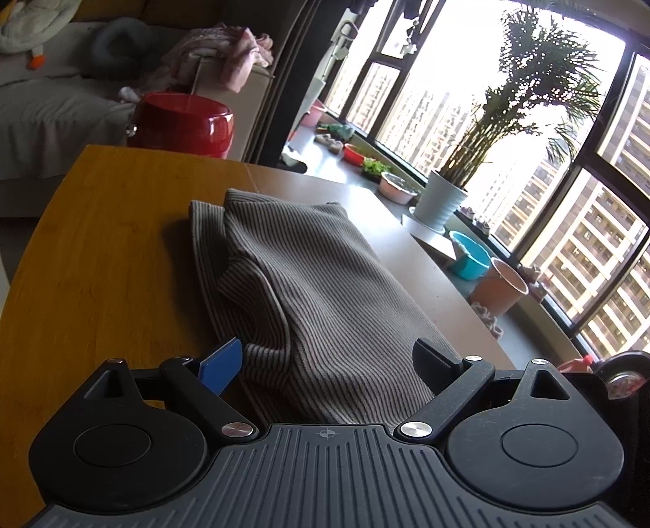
### How far away does the surface at column 185, row 50 sit from the point where this was shot? Measure in meters.
roughly 0.69 m

### Distance from camera to the surface at column 365, row 89: does it exceed 7 m?
no

### Which is closest to the camera between the surface at column 262, row 188 and the surface at column 321, row 167?
the surface at column 262, row 188

### How far would I have to move to get from the surface at column 521, row 50 to the surface at column 365, row 89 in a straight line? Measure in meters.
roughly 2.09 m

### Estimate the true distance between the surface at column 321, row 167 and the surface at column 185, row 50. Measure in meters.
roughly 1.77 m

### Quick one: depth of the surface at column 521, row 50? Measure in meters.
roughly 1.39 m

### Given 3 m, is the surface at column 509, row 186 nearer the camera than that?
yes

### In this picture, how far from the camera is the surface at column 81, row 157? Measure in meters.
roughly 0.30 m

